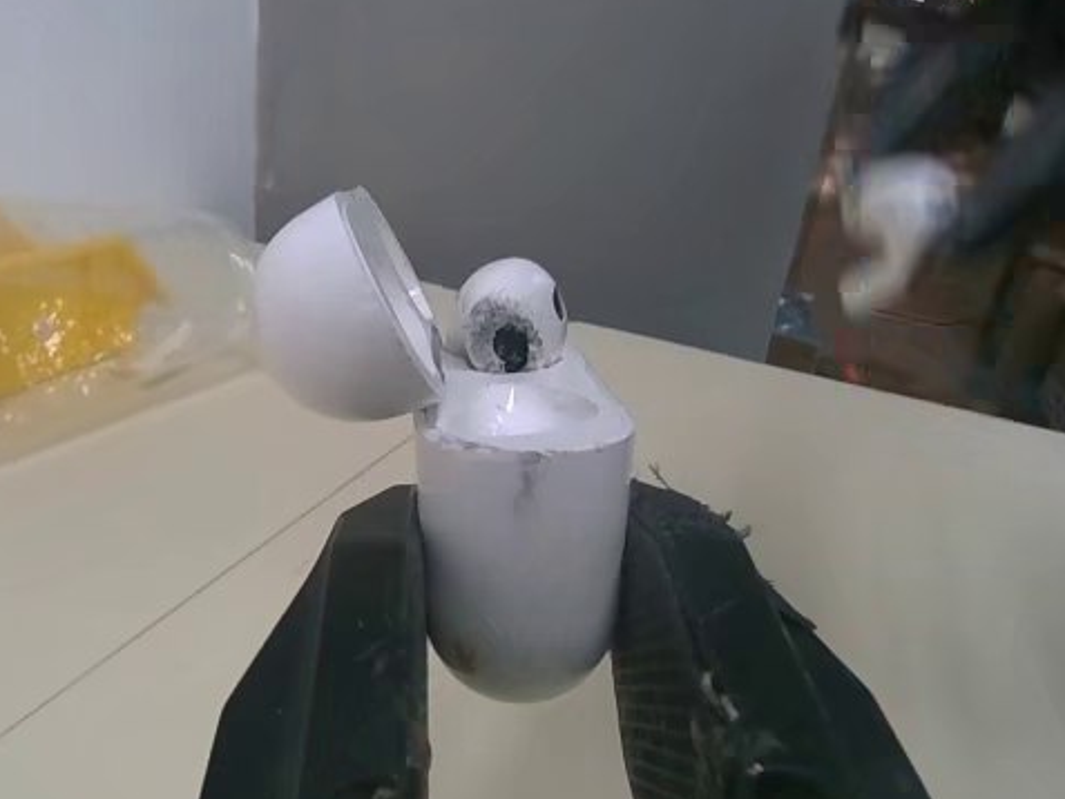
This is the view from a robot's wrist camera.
Give the position of the lid in the camera frame (x right, y down, z forward), in cm. Answer: (-0.8, -0.7, 7.3)
Provide the 3D position vector of the earbud in the camera's frame, axes x right, y down, z forward, in cm. Answer: (0.6, -1.2, 8.0)
